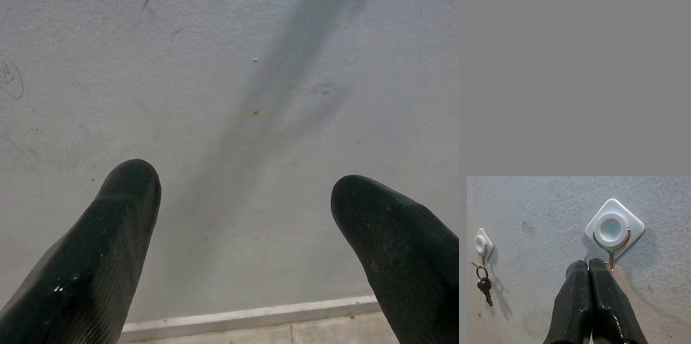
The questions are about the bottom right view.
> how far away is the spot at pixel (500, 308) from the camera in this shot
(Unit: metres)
0.255 metres.
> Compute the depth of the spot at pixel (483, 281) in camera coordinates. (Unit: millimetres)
Roughly 240 millimetres.
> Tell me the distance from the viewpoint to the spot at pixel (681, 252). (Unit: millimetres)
Approximately 104 millimetres.
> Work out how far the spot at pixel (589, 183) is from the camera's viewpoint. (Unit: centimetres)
Its depth is about 13.0 centimetres.
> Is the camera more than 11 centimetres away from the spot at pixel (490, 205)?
Yes
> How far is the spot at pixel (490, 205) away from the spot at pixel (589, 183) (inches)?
Straight line: 6.4 inches.
